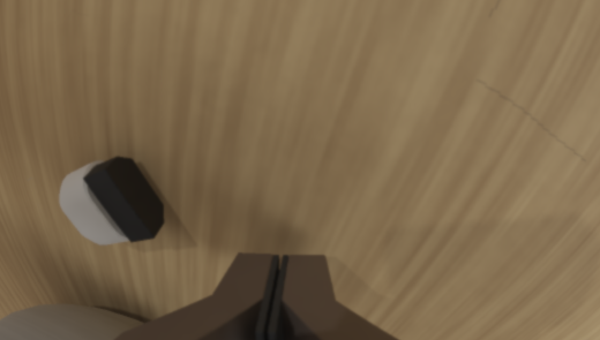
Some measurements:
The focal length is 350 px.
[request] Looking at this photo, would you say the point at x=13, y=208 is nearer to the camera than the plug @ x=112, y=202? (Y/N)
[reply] N.
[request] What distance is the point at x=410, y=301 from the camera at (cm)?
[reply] It's 10.3 centimeters away.
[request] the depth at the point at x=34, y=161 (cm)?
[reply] Roughly 10.1 centimeters.
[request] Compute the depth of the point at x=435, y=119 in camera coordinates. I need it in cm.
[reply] Maybe 6.8 centimeters.
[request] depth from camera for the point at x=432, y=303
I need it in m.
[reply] Looks like 0.102 meters.
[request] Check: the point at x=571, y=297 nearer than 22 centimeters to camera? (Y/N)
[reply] Y.
